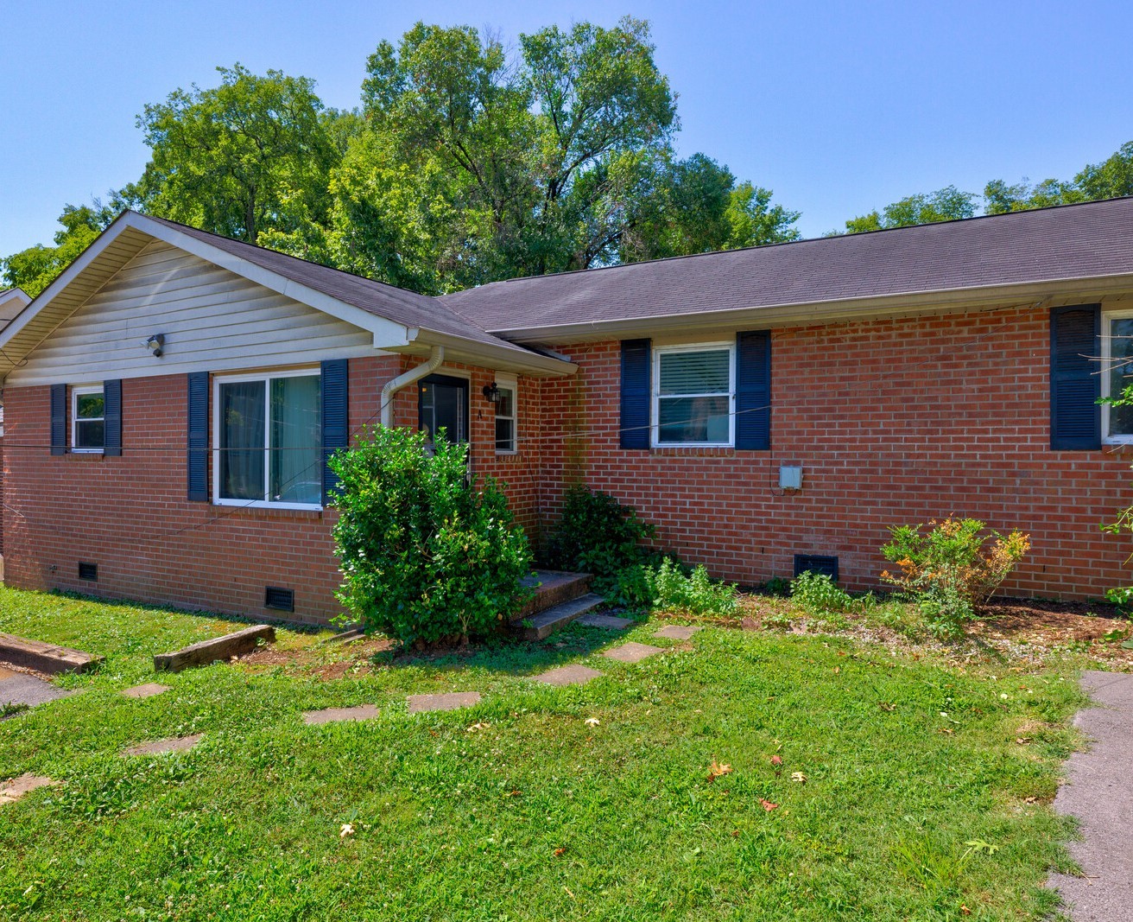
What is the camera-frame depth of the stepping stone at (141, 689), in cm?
504.7
